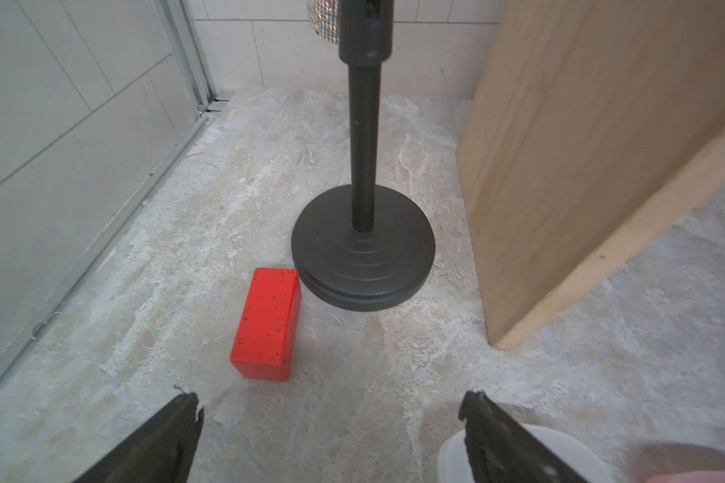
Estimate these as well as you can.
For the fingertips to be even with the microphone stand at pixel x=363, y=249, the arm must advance 118 mm.
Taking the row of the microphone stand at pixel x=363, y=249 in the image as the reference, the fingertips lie below it.
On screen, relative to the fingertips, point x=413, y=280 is higher.
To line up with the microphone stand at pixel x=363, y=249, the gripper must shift right.
